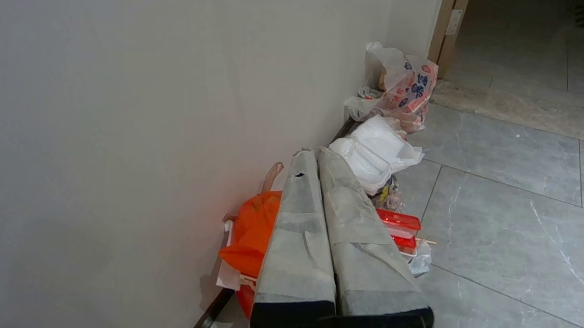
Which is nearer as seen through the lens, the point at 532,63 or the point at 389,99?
the point at 389,99

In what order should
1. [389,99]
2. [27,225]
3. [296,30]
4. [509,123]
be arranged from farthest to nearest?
[509,123] → [389,99] → [296,30] → [27,225]

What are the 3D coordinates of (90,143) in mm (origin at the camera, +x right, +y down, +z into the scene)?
(-241, -24, 391)

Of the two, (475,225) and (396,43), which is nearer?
(475,225)

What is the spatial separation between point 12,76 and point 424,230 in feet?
3.149

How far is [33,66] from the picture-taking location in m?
0.315

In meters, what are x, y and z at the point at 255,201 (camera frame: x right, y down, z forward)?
(-0.076, 0.079, 0.681)

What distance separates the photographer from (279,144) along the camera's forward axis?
32.63 inches

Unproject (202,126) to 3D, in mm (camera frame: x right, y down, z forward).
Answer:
(-151, -63, 556)

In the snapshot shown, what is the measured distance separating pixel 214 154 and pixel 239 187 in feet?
0.456

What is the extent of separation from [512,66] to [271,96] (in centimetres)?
152.0

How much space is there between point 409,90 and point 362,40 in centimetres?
24.6

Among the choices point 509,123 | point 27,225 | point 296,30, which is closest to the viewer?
point 27,225

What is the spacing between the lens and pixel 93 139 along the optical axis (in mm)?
393

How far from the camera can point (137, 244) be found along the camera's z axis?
50.9 centimetres

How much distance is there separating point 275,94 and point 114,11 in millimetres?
402

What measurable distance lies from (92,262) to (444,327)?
75.0 centimetres

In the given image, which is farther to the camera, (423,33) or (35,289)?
(423,33)

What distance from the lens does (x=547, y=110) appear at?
4.538 feet

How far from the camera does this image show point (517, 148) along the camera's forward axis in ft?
3.993

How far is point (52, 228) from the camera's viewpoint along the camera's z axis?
1.251 feet

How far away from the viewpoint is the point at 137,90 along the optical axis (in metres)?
0.424

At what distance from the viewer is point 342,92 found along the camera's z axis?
1.133 meters
